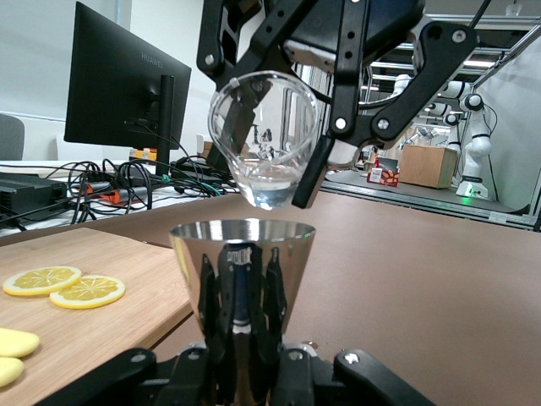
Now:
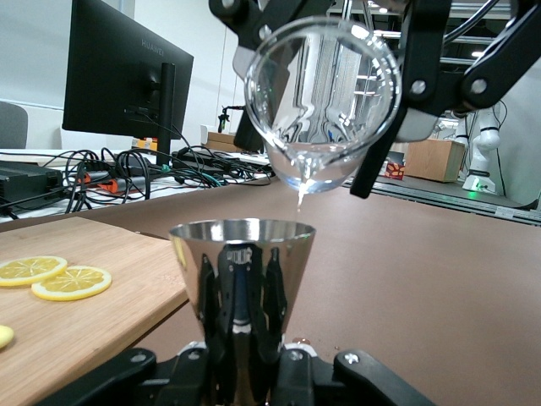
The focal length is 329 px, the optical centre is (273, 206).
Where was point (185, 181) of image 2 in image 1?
[185, 191]
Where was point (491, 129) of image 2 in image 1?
[482, 136]
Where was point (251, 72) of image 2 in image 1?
moved
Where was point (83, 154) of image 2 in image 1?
[85, 165]
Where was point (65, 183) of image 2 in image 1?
[69, 195]
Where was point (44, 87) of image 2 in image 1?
[41, 98]
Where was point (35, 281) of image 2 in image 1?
[52, 290]
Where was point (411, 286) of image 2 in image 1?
[411, 290]
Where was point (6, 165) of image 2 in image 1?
[9, 177]
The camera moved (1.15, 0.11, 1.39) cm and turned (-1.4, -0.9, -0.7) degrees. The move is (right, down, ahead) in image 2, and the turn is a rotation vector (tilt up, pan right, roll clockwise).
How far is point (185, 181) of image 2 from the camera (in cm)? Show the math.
Match in image 1: (185, 191)
Lens distortion: small
Without the rotation = (185, 191) rotated by (1.4, 0.9, 0.7) degrees = (191, 182)
Disparity in x = 191 - 185 = 6 px, too small to triangulate
Depth ≈ 95.9 cm
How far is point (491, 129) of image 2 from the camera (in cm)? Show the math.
Match in image 1: (482, 136)
Lens distortion: small
Without the rotation = (482, 136) rotated by (1.4, 0.9, 0.7) degrees = (491, 129)
Disparity in x = 491 - 491 = 0 px, too small to triangulate
Depth ≈ 216.7 cm
